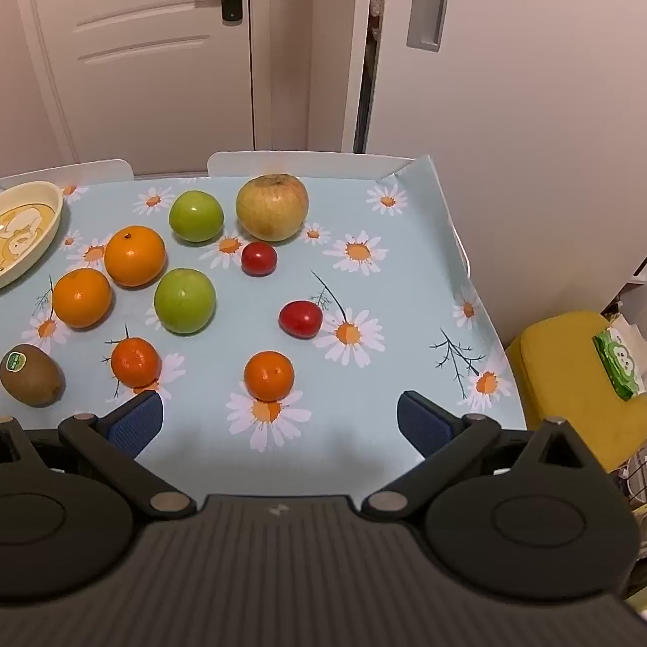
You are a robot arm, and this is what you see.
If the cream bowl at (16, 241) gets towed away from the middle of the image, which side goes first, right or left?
left
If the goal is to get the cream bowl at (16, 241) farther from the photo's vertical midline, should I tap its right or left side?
right
